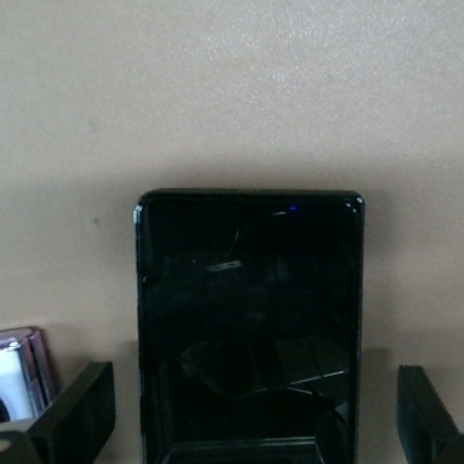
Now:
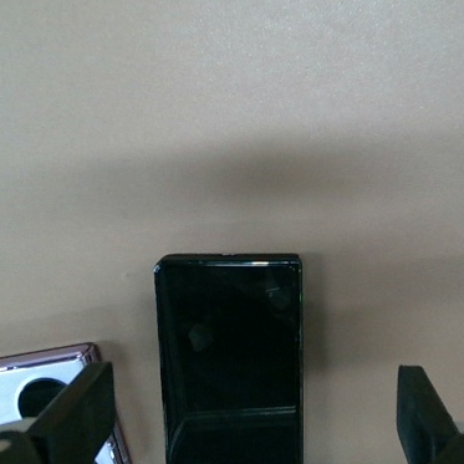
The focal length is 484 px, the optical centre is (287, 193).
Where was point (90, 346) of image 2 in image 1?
[33, 331]
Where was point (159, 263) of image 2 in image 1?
[143, 199]
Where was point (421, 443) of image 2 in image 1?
on the gripper
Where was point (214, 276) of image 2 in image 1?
[228, 220]
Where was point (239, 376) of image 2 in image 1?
[260, 380]
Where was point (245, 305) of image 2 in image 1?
[274, 267]
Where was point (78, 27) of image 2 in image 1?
out of view
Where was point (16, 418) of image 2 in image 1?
out of view
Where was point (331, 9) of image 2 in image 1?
out of view
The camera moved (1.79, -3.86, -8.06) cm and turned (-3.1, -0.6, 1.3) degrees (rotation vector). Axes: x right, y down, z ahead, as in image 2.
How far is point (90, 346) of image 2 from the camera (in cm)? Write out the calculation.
In image 1: (33, 331)
Lens distortion: small
With the camera's turn undone = (33, 331) rotated by (3.1, 0.6, -1.3) degrees = (46, 308)
Shift in x = 46 - 90 = -44 px
Pixels from centre = 46 - 287 = -241 px
Depth = (focal length * move right - pixels from centre * move ahead) / shift = (484 * 1.79 - (-241) * (-8.06)) / (-44) = (866.36 - 1942.46) / (-44) = -1076.1 / (-44) = 24.5 cm
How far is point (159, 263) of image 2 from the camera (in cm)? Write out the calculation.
In image 1: (143, 199)
Lens distortion: small
With the camera's turn undone = (143, 199) rotated by (3.1, 0.6, -1.3) degrees = (148, 176)
Shift in y = 176 - 263 = -87 px
Pixels from centre = 176 - 193 = -17 px
Depth = (focal length * move down - pixels from centre * move ahead) / shift = (484 * (-3.86) - (-17) * (-8.06)) / (-87) = (-1868.24 - 137.02) / (-87) = -2005.26 / (-87) = 23.0 cm
